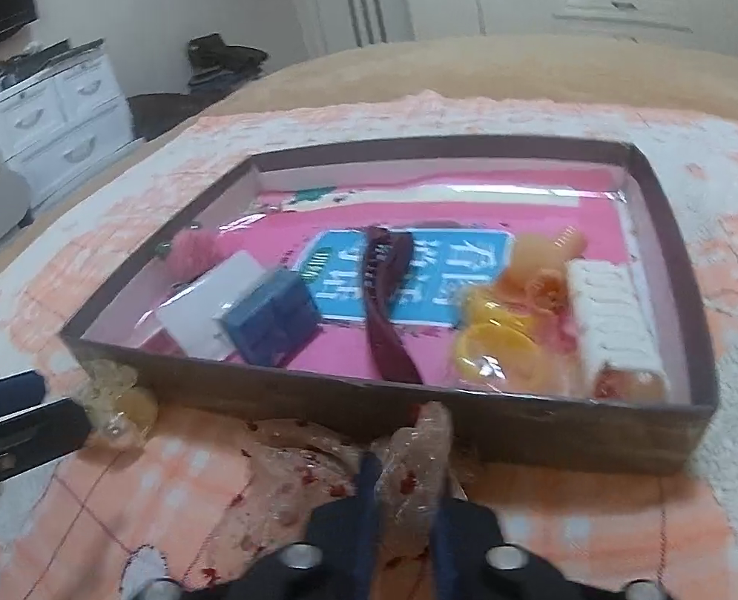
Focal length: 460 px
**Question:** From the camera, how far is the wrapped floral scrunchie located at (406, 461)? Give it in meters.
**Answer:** 0.106 meters or so.

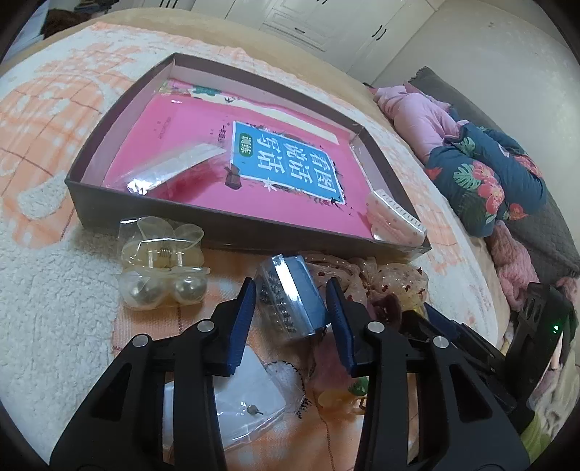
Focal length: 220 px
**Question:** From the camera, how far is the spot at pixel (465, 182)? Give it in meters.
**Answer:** 0.530 meters or so.

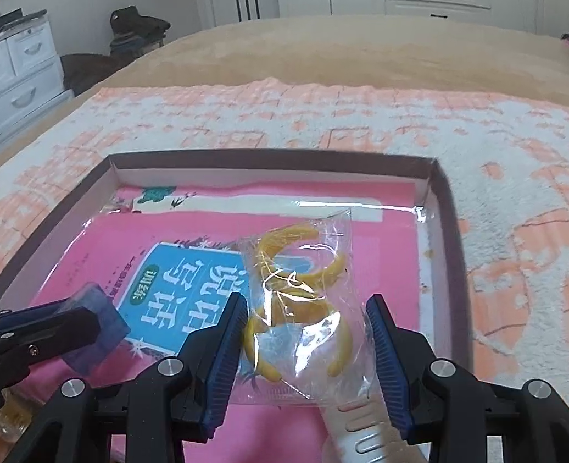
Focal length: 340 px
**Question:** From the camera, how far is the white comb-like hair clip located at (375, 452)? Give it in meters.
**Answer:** 0.093 meters or so.

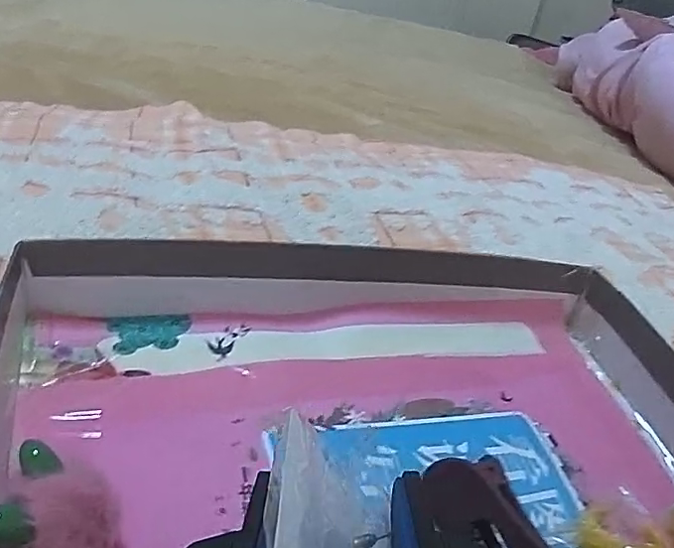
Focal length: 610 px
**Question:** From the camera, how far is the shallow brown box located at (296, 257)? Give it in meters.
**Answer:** 0.277 meters or so.

